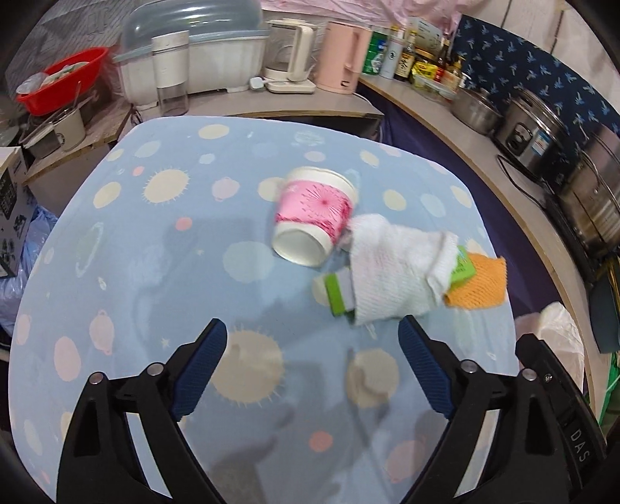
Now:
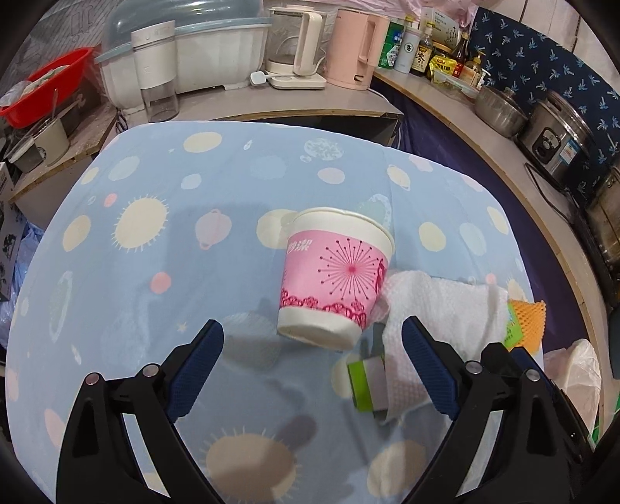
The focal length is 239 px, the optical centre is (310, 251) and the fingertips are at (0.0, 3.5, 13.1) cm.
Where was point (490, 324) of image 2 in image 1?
[439, 253]
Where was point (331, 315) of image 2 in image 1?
[309, 225]
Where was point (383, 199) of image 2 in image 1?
[355, 173]
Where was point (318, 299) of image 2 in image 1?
[300, 218]
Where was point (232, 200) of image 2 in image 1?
[239, 171]
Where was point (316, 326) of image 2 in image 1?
[299, 229]
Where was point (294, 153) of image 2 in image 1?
[286, 140]
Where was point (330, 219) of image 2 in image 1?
[310, 173]
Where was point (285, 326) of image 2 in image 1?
[278, 234]
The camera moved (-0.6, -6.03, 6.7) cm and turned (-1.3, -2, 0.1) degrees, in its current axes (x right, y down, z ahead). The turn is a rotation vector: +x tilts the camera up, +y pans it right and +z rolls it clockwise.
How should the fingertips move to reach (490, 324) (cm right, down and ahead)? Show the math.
Match in image 1: (439, 253)
Lens distortion: too large to triangulate
Depth by eye ≈ 14.0 cm
Right of the camera ≈ 13.9 cm
Down from the camera ≈ 5.7 cm
From the fingertips = (right, down, depth) - fingertips = (13.9, 5.7, 14.0) - (0.0, 3.5, 13.1) = (13.9, 2.2, 0.9) cm
Between the fingers? no
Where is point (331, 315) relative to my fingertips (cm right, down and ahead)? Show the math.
Match in image 1: (309, 225)
Lens distortion: small
Without the rotation = (309, 225) rotated by (1.3, 2, -0.1) degrees = (317, 219)
Disparity in y = 219 - 315 = -96 px
Pixels from centre = 219 - 251 = -32 px
Depth = (focal length * move down - pixels from centre * move ahead) / disparity = (239 * (-6.03) - (-32) * 6.7) / (-96) = (-1441.17 - (-214.4)) / (-96) = -1226.77 / (-96) = 12.8 cm
Right of the camera = (x - centre x) * depth / focal length = (331 - 310) * 12.8 / 239 = 1.1 cm
Down from the camera = (y - centre y) * depth / focal length = (315 - 251) * 12.8 / 239 = 3.4 cm
From the fingertips = (right, down, depth) - fingertips = (1.1, 3.4, 12.8) - (0.0, 3.5, 13.1) = (1.1, -0.1, -0.3) cm
Between the fingers? yes
